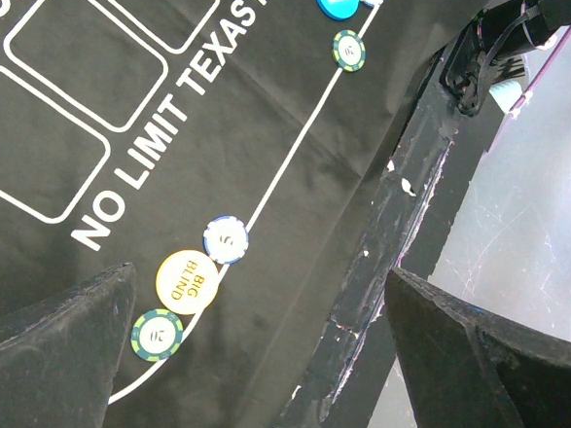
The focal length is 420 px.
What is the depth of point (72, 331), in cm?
10.2
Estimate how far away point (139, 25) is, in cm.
31.5
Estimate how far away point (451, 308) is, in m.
0.10
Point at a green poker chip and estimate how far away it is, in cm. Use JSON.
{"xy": [159, 326], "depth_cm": 32.2}
